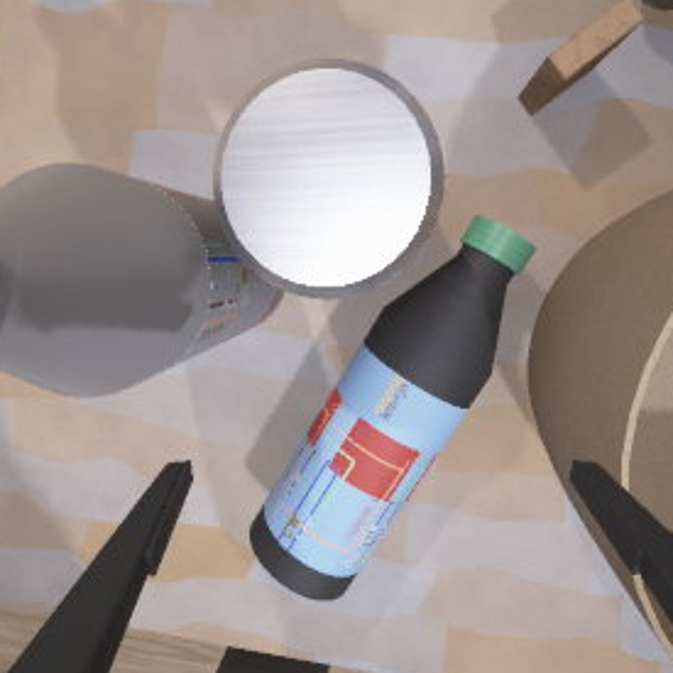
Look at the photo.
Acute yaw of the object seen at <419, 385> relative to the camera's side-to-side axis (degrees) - 59°
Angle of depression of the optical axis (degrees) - 79°
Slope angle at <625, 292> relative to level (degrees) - 89°
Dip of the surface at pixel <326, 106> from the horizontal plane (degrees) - 0°
